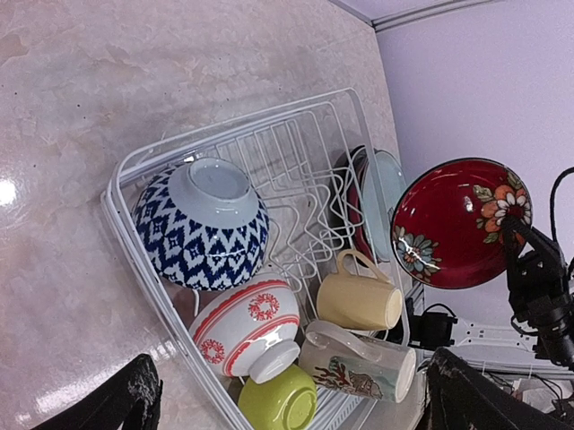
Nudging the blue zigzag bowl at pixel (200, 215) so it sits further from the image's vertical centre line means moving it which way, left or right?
left
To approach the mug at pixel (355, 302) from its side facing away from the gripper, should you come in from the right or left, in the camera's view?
right
